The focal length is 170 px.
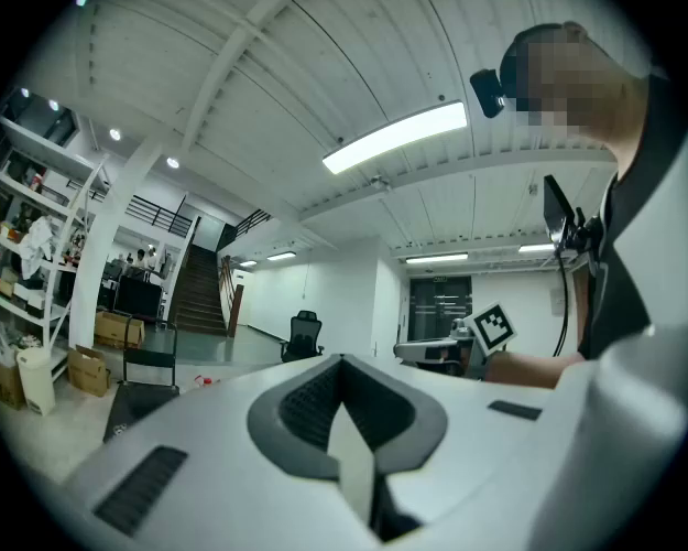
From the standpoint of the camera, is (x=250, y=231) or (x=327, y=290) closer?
(x=327, y=290)

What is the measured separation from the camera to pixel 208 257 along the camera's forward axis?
567.3 centimetres

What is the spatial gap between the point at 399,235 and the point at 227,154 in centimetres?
318.7

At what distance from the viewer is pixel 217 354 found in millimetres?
2066

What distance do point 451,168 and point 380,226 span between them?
1664mm

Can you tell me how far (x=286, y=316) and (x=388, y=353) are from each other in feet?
8.927

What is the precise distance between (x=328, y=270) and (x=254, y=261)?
3.092 meters

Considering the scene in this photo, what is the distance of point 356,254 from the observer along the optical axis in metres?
3.511

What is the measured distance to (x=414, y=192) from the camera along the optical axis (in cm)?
203.8

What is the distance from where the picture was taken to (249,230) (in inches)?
187.70

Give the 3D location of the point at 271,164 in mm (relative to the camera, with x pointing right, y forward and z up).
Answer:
(-948, 1819, 1445)

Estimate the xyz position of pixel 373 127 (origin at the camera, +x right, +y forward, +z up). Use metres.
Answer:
(0.288, 1.265, 1.429)

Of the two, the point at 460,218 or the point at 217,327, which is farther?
the point at 217,327

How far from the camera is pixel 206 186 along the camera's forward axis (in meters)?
5.317

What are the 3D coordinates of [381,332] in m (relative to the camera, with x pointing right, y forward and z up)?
(0.745, 3.171, -1.134)

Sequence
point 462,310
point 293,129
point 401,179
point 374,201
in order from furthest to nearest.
point 462,310 → point 374,201 → point 401,179 → point 293,129

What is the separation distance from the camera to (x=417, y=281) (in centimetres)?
515.3

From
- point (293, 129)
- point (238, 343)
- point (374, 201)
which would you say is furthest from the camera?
point (238, 343)

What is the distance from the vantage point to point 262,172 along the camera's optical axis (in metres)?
1.946

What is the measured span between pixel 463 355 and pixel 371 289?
9.507ft

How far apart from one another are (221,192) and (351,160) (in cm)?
760.4

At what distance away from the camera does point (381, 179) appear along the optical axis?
4.855 feet
